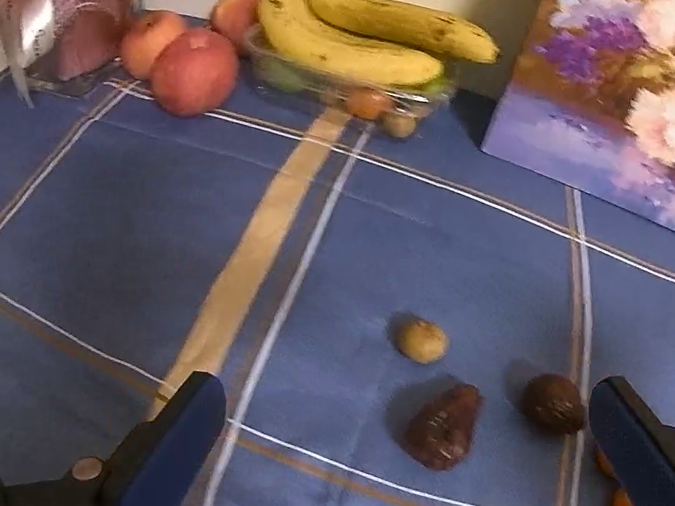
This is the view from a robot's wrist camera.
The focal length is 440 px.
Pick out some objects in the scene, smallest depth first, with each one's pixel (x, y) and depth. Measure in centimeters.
- dark brown wrinkled fruit: [440, 436], 20.1 cm
- dark brown wrinkled fruit: [553, 402], 22.6 cm
- small tan round fruit: [421, 341], 23.9 cm
- red apple: [198, 69], 29.8 cm
- red apple: [146, 38], 30.5 cm
- green round fruit: [276, 74], 34.1 cm
- clear plastic fruit container: [398, 111], 35.5 cm
- small orange fruit: [364, 103], 35.7 cm
- small tan round fruit: [398, 125], 35.8 cm

